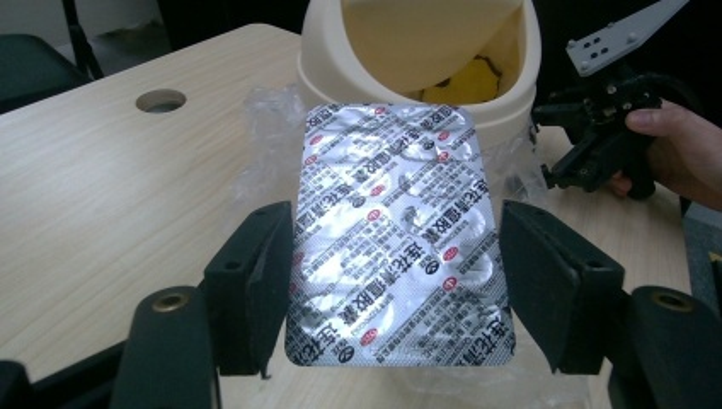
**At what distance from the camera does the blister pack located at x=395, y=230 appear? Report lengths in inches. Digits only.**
3.9

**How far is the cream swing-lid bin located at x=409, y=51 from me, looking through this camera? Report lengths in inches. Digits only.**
8.2

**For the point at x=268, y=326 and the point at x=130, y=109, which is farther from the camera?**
point at x=130, y=109

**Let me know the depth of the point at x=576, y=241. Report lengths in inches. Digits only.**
3.0

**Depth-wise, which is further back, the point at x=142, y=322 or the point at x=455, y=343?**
point at x=455, y=343

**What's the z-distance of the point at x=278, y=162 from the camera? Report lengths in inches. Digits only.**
8.6

